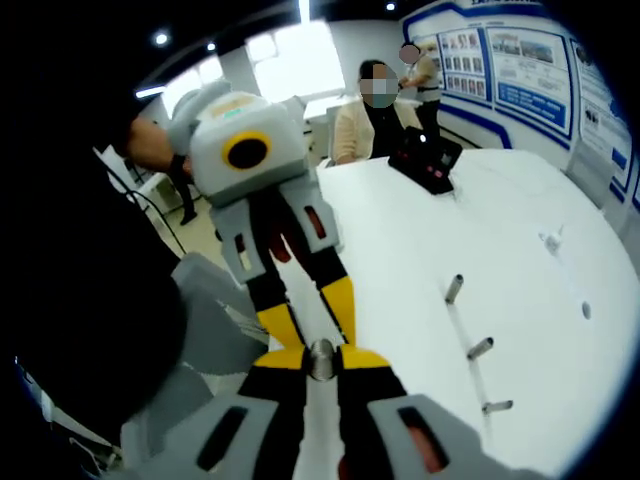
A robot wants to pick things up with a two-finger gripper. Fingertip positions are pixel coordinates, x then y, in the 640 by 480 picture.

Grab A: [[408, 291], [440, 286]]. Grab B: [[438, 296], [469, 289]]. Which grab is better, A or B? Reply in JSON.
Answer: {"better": "B", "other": "misses"}

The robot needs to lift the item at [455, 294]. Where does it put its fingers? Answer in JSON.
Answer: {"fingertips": [[442, 285], [464, 296]]}

